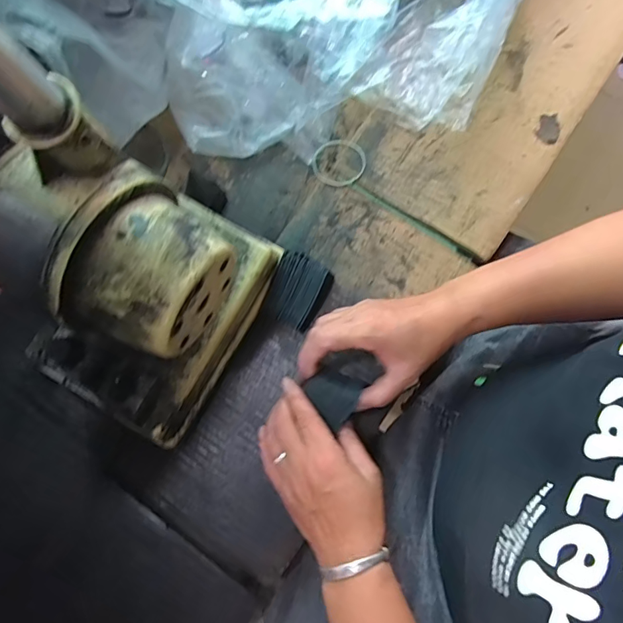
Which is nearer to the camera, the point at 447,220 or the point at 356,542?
the point at 356,542

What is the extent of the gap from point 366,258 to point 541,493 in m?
0.28

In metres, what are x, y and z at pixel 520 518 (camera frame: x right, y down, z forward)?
(0.124, 0.123, 0.263)

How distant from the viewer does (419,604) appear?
395mm

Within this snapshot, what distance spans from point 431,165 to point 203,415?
0.36 m

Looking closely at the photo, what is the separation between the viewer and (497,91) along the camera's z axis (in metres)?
0.49

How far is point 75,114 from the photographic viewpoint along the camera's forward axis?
241 mm

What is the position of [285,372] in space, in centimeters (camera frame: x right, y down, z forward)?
(-2.7, 6.4, 46.6)

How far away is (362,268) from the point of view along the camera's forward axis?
469 mm

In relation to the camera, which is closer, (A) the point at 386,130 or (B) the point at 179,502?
(B) the point at 179,502

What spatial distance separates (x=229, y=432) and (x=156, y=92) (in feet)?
1.12

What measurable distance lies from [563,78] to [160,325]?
50.7 cm

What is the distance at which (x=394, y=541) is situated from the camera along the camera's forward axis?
0.41m

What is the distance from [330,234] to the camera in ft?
1.56

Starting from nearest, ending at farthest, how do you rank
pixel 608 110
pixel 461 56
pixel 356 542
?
pixel 356 542, pixel 461 56, pixel 608 110

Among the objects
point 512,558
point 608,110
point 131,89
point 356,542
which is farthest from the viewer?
point 608,110

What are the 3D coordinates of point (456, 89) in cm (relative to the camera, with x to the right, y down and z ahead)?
(15.3, -23.3, 46.5)

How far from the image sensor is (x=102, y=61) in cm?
37.5

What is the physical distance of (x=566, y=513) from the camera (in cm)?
24.3

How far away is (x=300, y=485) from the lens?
13.85 inches

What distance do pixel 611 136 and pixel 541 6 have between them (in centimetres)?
94.1

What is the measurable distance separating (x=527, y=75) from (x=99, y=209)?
1.559 ft

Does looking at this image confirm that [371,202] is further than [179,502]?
Yes
